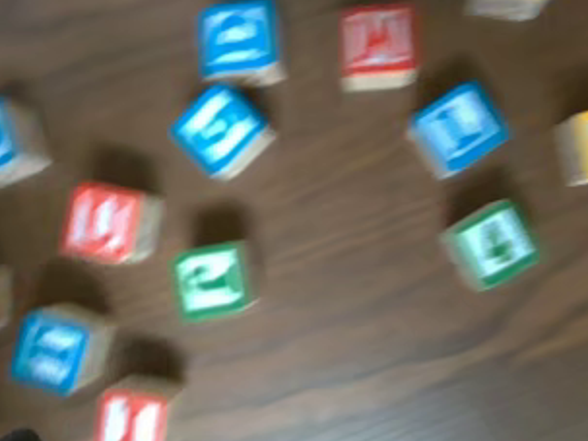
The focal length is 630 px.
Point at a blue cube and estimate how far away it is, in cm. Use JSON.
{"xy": [458, 131], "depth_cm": 27.3}
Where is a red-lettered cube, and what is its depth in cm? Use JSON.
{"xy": [377, 26], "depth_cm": 27.5}
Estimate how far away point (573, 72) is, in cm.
30.0
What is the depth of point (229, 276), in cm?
27.8
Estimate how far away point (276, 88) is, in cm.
30.7
